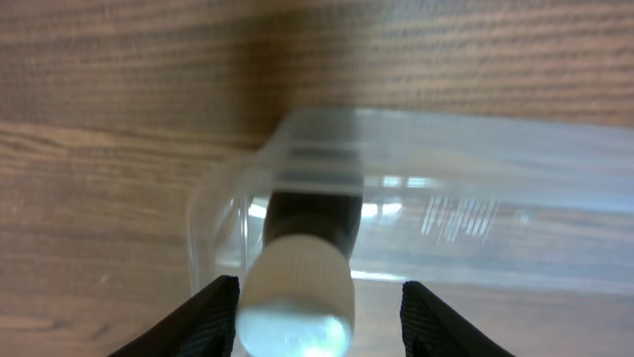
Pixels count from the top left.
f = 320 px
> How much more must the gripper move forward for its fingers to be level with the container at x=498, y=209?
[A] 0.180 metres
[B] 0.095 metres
B
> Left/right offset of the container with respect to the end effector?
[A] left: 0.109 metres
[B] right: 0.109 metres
B
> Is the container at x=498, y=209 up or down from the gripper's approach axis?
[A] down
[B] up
A
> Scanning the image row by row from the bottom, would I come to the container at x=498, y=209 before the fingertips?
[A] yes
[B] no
B
